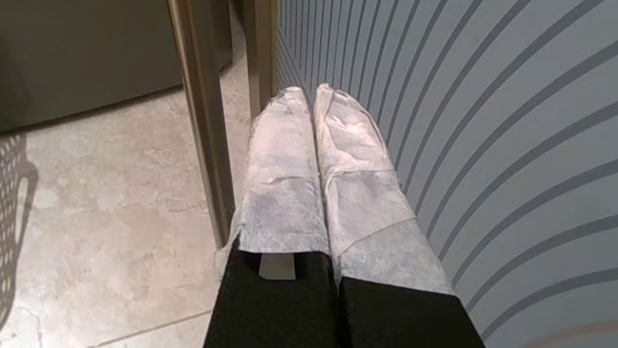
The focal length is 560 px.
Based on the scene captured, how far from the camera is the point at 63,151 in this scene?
0.86 metres

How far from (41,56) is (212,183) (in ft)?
1.51

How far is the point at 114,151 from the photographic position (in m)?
0.86

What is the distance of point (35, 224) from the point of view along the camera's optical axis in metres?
0.79

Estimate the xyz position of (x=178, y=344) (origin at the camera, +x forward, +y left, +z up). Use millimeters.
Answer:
(711, 167, -214)

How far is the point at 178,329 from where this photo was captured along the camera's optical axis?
722 millimetres

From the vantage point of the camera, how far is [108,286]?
749 millimetres

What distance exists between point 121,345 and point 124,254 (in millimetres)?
126

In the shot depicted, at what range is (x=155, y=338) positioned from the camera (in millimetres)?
714

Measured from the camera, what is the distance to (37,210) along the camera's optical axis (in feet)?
2.64

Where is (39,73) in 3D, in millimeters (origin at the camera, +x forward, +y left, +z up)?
(779, 397, 148)

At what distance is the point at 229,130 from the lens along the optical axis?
89.7cm

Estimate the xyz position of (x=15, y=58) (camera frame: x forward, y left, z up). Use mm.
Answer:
(742, 415, 162)

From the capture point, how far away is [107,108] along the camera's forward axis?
906mm
